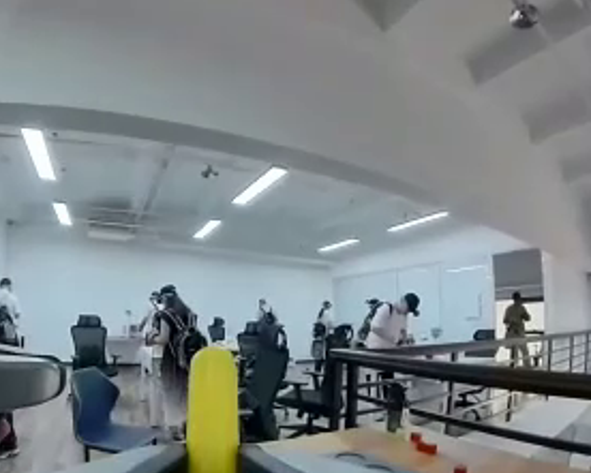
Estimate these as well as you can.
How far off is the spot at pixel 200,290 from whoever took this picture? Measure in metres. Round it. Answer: 5.4 m
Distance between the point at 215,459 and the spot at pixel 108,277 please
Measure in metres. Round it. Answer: 5.6 m
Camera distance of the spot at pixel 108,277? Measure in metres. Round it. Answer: 4.8 m
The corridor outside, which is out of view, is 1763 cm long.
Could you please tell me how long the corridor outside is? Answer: 1763 cm
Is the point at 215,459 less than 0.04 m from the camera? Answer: no
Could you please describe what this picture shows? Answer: A wide-angle view of a bright, white-walled office where several people stand among desks and chairs, with a dark railing on the right and a yellow rounded object in the foreground.
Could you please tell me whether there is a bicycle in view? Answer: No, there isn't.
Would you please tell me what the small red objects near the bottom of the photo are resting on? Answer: A light brown wooden surface.
